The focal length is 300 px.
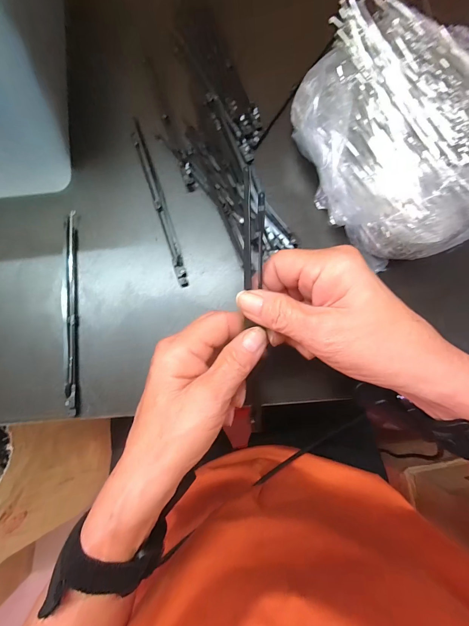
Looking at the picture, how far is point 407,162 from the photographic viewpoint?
27.3 cm

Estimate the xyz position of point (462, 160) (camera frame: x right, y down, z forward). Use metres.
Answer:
(0.197, -0.132, 0.259)

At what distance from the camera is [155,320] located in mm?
284

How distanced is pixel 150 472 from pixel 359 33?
391 mm

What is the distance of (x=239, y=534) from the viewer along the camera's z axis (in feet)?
0.809

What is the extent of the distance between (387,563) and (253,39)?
51.5 centimetres

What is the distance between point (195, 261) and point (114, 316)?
94mm

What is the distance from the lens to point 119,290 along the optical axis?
0.288 metres

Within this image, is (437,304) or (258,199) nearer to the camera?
(258,199)

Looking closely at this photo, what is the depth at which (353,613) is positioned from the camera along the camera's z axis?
178 millimetres

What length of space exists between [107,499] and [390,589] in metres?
0.195

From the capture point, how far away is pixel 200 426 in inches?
6.73

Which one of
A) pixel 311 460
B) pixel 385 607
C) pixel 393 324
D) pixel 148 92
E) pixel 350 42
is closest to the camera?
pixel 393 324

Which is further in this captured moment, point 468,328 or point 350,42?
point 468,328

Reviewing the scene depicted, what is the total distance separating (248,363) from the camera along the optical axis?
19.5cm

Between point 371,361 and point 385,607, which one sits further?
point 385,607

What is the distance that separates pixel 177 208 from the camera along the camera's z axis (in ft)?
0.988

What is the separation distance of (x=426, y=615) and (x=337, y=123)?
0.368 m

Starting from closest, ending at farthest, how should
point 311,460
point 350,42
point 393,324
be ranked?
point 393,324
point 350,42
point 311,460

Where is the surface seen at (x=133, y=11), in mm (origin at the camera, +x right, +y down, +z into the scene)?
(-114, -340, 339)

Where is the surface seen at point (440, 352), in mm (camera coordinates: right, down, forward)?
(111, 21, 161)

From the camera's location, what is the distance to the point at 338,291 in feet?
0.543

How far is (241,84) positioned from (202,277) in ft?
0.704
